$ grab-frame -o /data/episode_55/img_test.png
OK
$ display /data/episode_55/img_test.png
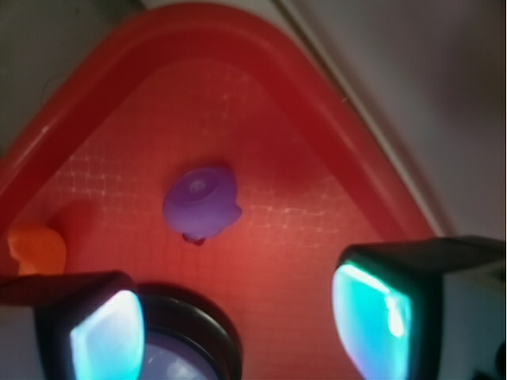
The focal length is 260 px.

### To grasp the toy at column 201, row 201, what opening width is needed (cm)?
3.1 cm

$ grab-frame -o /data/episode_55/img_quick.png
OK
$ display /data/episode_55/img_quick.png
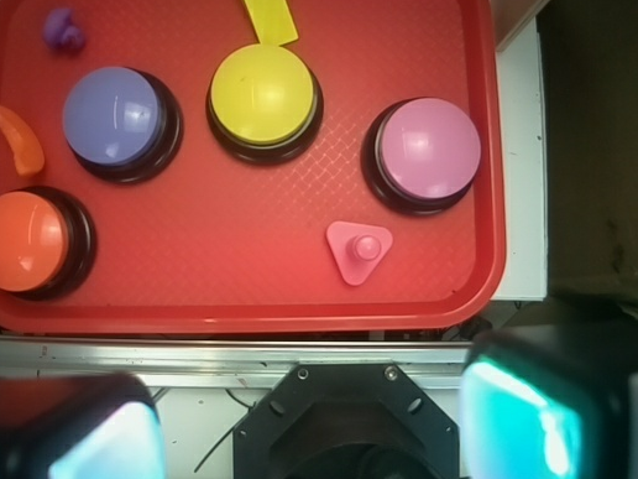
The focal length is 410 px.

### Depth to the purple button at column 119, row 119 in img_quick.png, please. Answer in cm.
About 26.4 cm from the camera.

